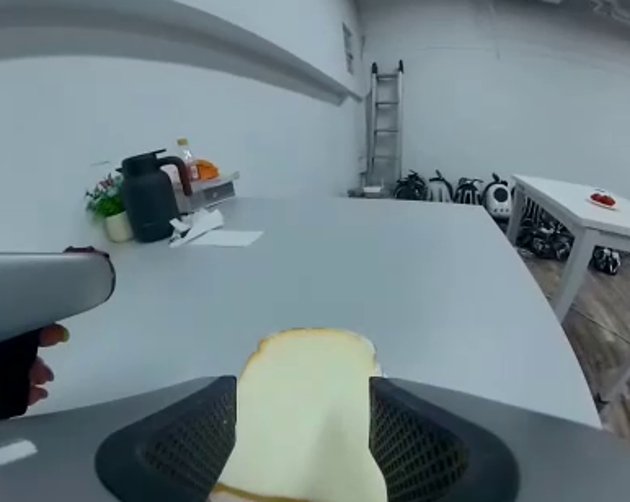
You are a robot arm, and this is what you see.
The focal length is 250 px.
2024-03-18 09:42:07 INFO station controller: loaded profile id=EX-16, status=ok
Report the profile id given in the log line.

EX-16

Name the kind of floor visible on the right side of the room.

Wood-look floor

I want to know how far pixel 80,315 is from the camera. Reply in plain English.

Pixel 80,315 appears at a camera distance of 11 in.

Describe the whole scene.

A gripper with two dark, textured fingers holds a slice of bread above a large, plain table. A dark jug, a small potted plant and some white paper sit by the wall on the left, and part of another device with a hand behind it shows at the left edge. In the background are a ladder, a row of black and white items on the floor, and a white table with a red item on a plate.

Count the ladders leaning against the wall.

One ladder

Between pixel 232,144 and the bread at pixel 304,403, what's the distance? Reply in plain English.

The bread at pixel 304,403 lies at a distance from pixel 232,144 of about 44 in.

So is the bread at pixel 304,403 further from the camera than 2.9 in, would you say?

Yes

